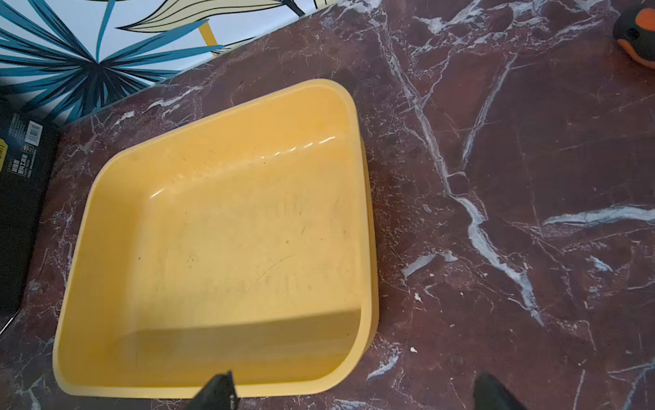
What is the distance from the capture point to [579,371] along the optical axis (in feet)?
0.68

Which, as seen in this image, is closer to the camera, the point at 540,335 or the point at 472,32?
the point at 540,335

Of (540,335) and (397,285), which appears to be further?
(397,285)

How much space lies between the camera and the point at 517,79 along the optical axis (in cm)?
28.9

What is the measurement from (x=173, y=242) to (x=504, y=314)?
38.1 cm

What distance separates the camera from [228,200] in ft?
1.30

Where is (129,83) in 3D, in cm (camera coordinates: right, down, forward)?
(-35.5, -20.4, 59.9)

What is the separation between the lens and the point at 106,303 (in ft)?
1.28

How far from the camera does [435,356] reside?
0.821ft

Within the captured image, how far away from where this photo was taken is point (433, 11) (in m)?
0.35

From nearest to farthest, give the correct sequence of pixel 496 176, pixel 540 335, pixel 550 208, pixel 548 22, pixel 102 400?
pixel 540 335
pixel 550 208
pixel 496 176
pixel 548 22
pixel 102 400

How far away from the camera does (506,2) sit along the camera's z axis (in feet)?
1.04

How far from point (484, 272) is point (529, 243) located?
4.2 cm

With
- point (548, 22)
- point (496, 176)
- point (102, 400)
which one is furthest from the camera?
point (102, 400)

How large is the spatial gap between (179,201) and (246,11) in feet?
0.91

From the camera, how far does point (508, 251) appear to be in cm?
24.9

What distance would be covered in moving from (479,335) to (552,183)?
0.13 m

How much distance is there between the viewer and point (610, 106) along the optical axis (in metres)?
0.25

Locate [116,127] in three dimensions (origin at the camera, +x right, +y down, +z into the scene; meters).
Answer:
(-0.360, -0.124, 0.572)

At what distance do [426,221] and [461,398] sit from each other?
136mm

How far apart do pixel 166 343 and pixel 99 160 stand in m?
0.35

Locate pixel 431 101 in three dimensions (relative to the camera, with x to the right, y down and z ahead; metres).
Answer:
(0.109, -0.100, 0.322)

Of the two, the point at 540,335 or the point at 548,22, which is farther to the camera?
the point at 548,22
